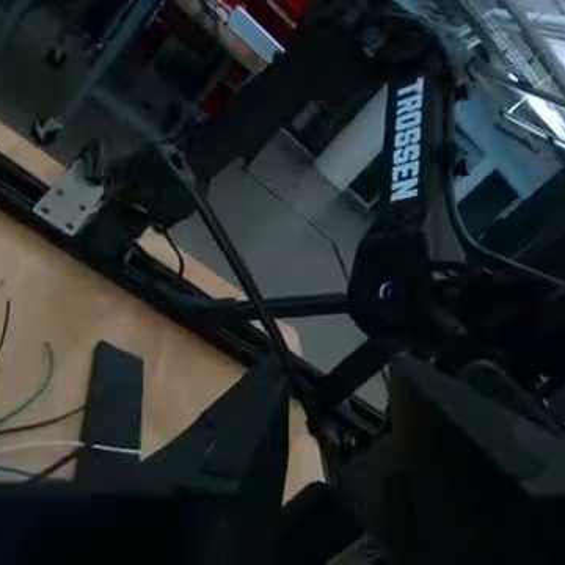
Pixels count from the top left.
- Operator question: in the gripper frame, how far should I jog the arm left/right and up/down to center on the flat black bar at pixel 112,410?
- Left by 174 millimetres, down by 202 millimetres.
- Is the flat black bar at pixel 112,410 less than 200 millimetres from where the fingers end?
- No.
